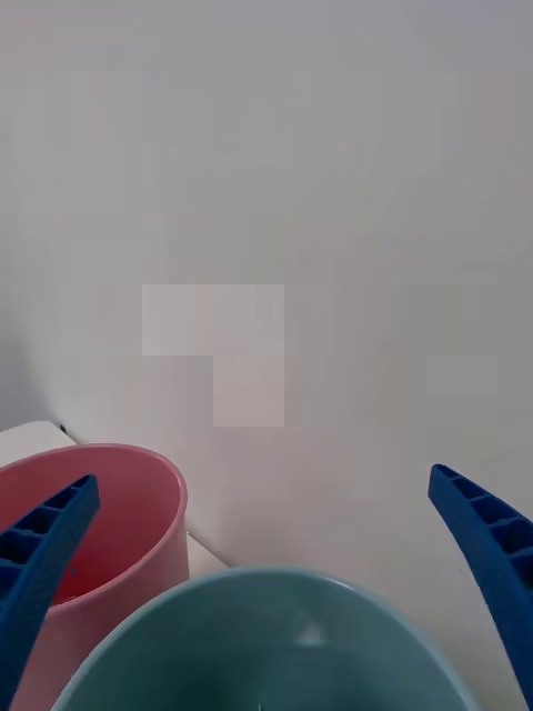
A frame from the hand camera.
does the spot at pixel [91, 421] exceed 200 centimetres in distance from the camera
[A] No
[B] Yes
A

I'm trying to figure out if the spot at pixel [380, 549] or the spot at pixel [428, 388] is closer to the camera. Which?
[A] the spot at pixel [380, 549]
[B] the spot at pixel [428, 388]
B

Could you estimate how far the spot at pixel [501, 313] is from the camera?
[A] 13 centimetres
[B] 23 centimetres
B

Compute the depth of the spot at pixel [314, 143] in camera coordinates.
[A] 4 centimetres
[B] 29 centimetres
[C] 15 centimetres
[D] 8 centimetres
B

